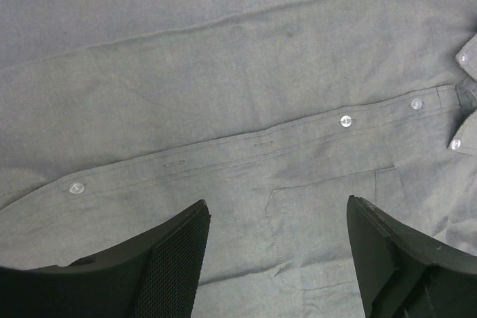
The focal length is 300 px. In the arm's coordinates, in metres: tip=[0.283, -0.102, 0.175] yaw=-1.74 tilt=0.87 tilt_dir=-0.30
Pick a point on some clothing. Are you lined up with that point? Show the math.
Clothing: at (143, 123)
Spot straight below the gripper: (257, 184)
Error right in the picture ≈ -0.109 m
Error up in the picture ≈ 0.058 m
Picture right, in the arm's axes = (cos(yaw), sin(yaw)) = (cos(-1.74), sin(-1.74)) = (-0.168, -0.986)
Picture up, in the arm's axes = (-sin(yaw), cos(yaw)) = (0.986, -0.168)
Move = error right · picture right + error up · picture up = -0.109 · (-0.168, -0.986) + 0.058 · (0.986, -0.168) = (0.076, 0.098) m
Goal = tip + move = (0.283, -0.102) + (0.076, 0.098) = (0.359, -0.004) m
Length of the move = √(0.076² + 0.098²) = 0.124 m
Lined up (within 0.02 m)? 0.124 ≥ 0.02, so no
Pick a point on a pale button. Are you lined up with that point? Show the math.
Pale button: at (77, 187)
Spot straight below the gripper: (257, 184)
Error right in the picture ≈ -0.168 m
Error up in the picture ≈ -0.003 m
Picture right, in the arm's axes = (cos(yaw), sin(yaw)) = (cos(-1.74), sin(-1.74)) = (-0.168, -0.986)
Picture up, in the arm's axes = (-sin(yaw), cos(yaw)) = (0.986, -0.168)
Move = error right · picture right + error up · picture up = -0.168 · (-0.168, -0.986) + (-0.003) · (0.986, -0.168) = (0.025, 0.166) m
Goal = tip + move = (0.283, -0.102) + (0.025, 0.166) = (0.308, 0.064) m
Length of the move = √(0.025² + 0.166²) = 0.168 m
Lined up (within 0.02 m)? 0.168 ≥ 0.02, so no
